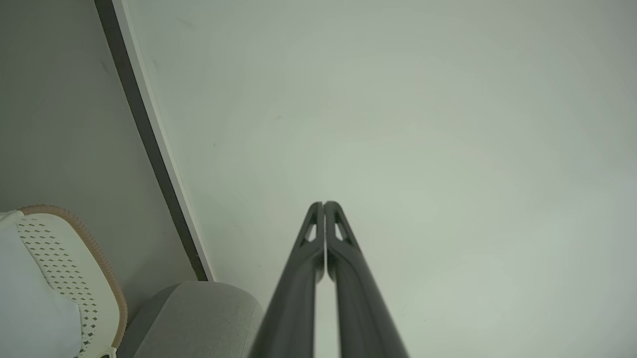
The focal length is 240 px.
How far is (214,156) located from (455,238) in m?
0.800

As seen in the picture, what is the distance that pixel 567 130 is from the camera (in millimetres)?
606

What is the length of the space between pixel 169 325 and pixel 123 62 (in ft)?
2.073

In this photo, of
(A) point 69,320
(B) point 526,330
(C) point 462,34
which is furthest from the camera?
(B) point 526,330

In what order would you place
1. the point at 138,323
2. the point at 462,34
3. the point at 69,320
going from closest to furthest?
1. the point at 69,320
2. the point at 462,34
3. the point at 138,323

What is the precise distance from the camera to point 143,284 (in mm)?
655

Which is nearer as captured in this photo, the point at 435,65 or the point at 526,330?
the point at 435,65

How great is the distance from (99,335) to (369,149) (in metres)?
0.687

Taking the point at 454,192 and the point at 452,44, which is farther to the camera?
the point at 454,192

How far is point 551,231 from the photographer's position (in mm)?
773

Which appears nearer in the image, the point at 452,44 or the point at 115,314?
the point at 115,314

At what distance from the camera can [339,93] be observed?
58.0cm

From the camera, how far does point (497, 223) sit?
76.5cm

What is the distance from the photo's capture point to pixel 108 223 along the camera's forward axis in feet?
1.787

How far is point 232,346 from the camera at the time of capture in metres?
0.545

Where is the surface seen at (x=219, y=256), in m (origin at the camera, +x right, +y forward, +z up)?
(-0.362, 0.874, -0.247)

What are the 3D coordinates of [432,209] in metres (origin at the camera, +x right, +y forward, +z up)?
(0.349, 0.744, -0.062)

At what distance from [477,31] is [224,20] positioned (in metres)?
0.543

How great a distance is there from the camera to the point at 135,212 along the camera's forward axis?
2.059 feet

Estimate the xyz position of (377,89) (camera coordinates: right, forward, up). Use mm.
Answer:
(139, 574, 237)

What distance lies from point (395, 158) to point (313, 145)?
225 mm

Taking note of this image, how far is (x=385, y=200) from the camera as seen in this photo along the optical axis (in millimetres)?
733

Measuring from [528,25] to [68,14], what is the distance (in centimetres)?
93.5
